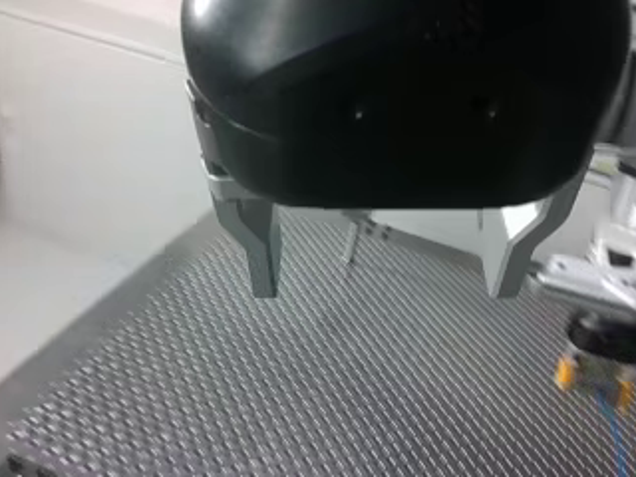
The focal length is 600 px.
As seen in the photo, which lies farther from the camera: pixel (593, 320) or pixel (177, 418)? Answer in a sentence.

Depth comparison of pixel (593, 320) and pixel (177, 418): the farther is pixel (177, 418).

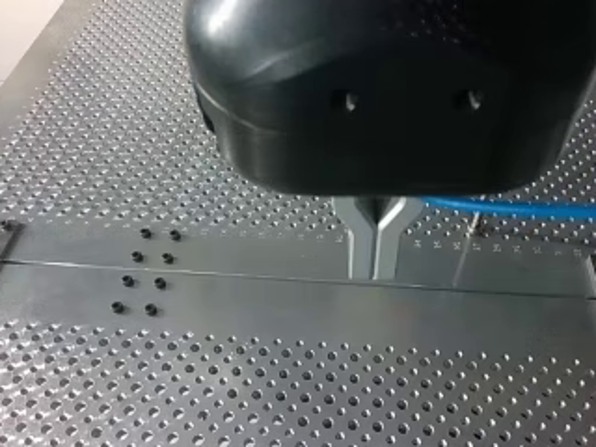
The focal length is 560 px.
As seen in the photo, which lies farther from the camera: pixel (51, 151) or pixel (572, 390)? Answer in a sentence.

Depth comparison of pixel (51, 151) and pixel (572, 390): the farther is pixel (51, 151).

